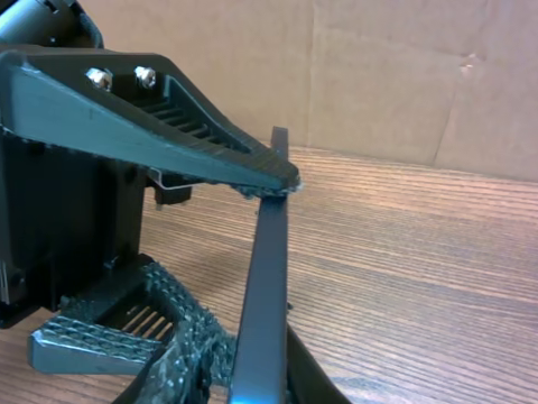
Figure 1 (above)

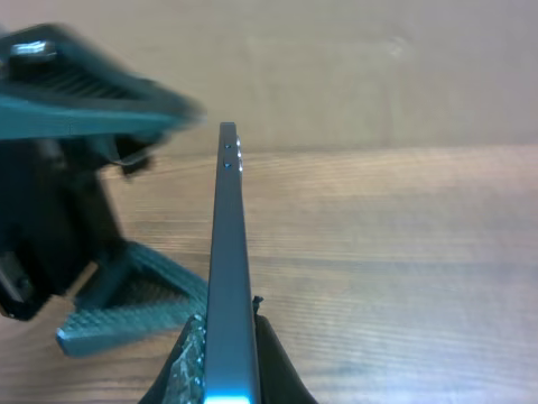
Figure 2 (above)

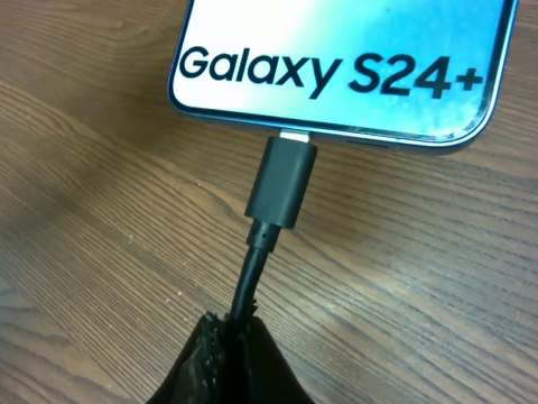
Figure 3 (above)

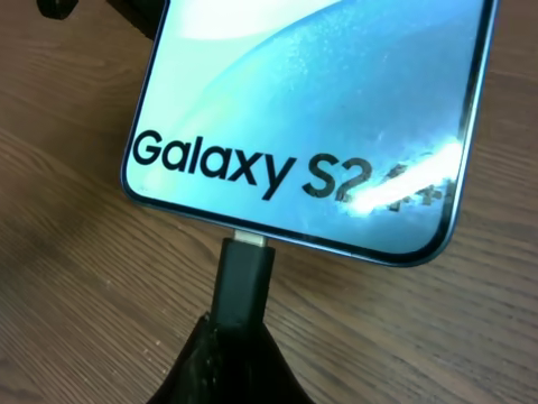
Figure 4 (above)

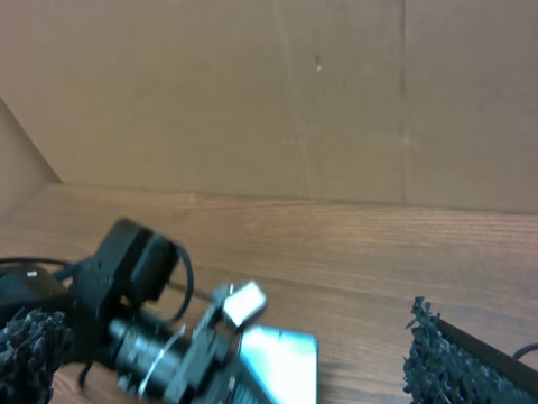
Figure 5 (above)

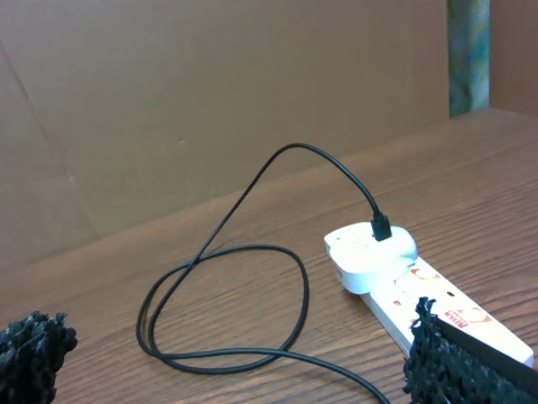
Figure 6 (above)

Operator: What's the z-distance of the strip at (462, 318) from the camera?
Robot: The camera is separated from the strip at (462, 318) by 10.7 inches.
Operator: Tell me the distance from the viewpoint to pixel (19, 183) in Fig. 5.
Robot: The estimated depth of pixel (19, 183) in Fig. 5 from the camera is 34.4 inches.
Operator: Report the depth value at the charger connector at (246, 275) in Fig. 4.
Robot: The charger connector at (246, 275) in Fig. 4 lies at roughly 3.2 inches from the camera.
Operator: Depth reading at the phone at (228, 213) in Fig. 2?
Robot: From where the picture was taken, the phone at (228, 213) in Fig. 2 is about 4.2 inches away.
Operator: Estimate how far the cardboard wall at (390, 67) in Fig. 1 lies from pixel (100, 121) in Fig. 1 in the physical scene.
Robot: The segment joining pixel (100, 121) in Fig. 1 and the cardboard wall at (390, 67) in Fig. 1 has a length of 13.5 inches.
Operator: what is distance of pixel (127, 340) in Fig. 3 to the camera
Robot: Pixel (127, 340) in Fig. 3 is at a depth of 10.5 inches.
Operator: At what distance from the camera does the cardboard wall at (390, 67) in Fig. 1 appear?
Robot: Looking through the camera, the cardboard wall at (390, 67) in Fig. 1 is about 14.6 inches away.
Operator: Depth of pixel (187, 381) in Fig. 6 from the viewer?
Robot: The distance between the lens and pixel (187, 381) in Fig. 6 is 12.1 inches.
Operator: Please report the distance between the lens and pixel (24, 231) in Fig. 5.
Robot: In camera coordinates, pixel (24, 231) in Fig. 5 has a depth of 30.5 inches.
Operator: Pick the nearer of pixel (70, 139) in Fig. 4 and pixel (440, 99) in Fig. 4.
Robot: Checking pixel (70, 139) in Fig. 4 against pixel (440, 99) in Fig. 4, the one with less depth is pixel (440, 99) in Fig. 4.
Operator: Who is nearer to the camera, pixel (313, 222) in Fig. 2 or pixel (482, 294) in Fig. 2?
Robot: Between pixel (313, 222) in Fig. 2 and pixel (482, 294) in Fig. 2, the one closer to the camera is pixel (482, 294) in Fig. 2.
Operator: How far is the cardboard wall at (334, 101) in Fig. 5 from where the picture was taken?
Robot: The camera is separated from the cardboard wall at (334, 101) in Fig. 5 by 19.2 inches.
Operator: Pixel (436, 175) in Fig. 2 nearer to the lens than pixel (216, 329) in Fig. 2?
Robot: no
